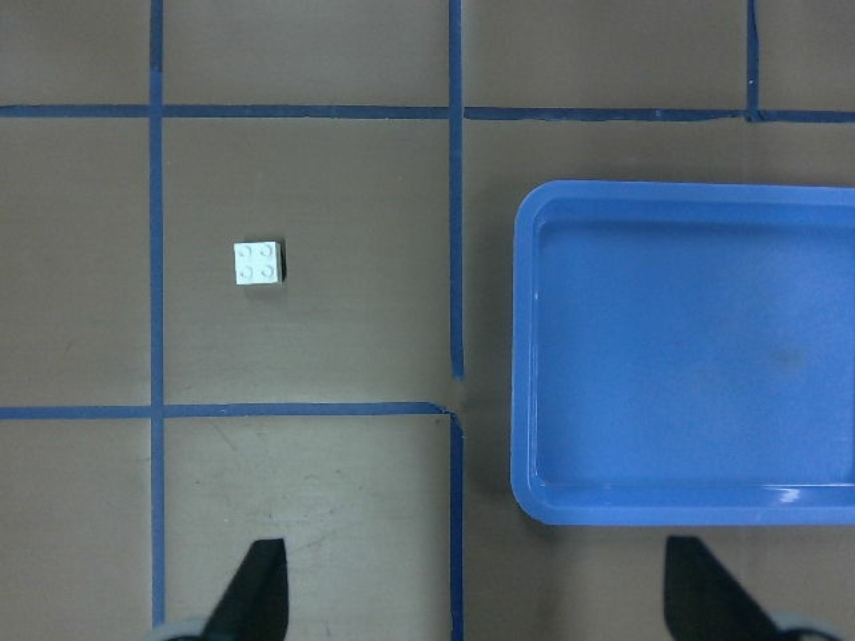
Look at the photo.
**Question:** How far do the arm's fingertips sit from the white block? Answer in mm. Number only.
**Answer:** 374

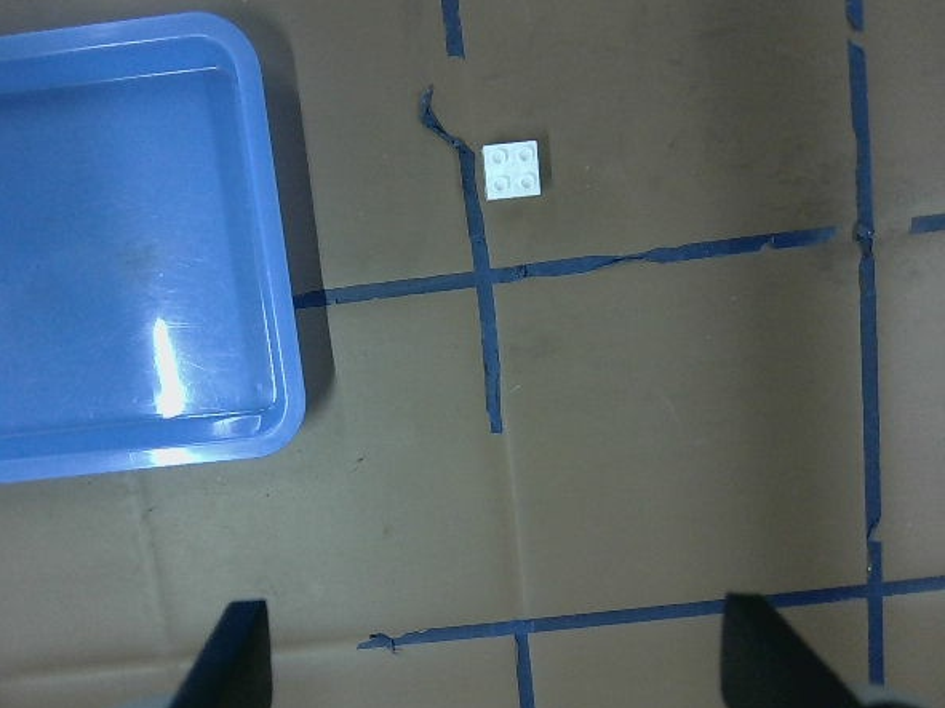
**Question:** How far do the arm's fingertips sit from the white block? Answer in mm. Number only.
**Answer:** 323

